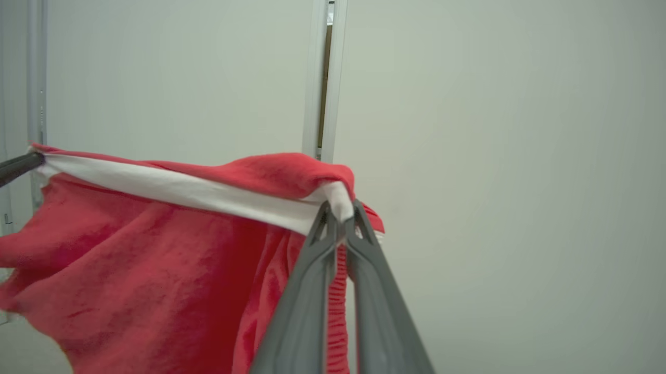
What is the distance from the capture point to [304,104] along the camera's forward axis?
0.632 metres

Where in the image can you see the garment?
(146, 270)

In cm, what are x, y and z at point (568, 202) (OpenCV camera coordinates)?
(49.1, 3.4, 52.1)

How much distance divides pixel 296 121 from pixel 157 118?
0.426 metres

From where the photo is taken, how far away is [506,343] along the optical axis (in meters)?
0.565

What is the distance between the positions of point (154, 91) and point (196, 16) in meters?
0.241

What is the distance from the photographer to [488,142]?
546mm

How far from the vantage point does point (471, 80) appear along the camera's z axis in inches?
21.46

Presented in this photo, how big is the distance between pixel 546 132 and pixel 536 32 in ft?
0.681

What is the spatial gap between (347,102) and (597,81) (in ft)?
1.673

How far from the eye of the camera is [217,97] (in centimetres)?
68.5

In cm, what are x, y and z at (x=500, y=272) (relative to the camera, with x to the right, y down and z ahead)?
(36.9, 19.3, 55.8)

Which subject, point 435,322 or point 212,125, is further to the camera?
point 212,125

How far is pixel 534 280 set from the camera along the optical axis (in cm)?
54.5

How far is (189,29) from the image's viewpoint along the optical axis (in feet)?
2.256

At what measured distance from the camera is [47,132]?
821mm
